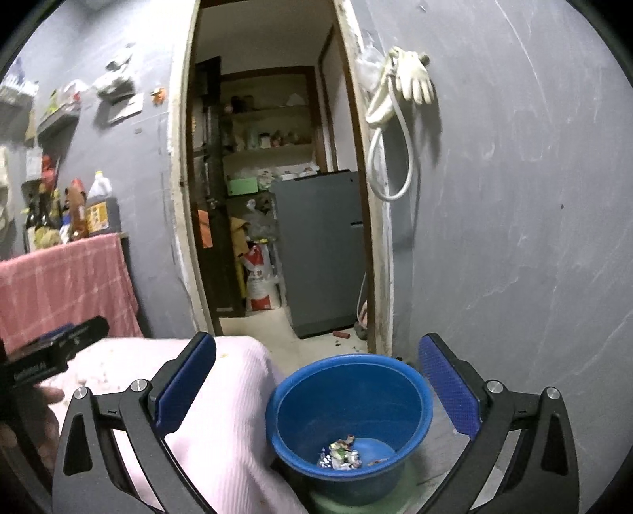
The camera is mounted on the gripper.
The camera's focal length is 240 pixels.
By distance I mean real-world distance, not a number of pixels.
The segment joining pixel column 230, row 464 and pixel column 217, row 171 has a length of 165 cm.
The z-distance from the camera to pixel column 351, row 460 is 42 cm.
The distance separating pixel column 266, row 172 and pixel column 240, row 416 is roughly 199 cm.
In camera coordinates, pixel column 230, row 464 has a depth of 16 cm.
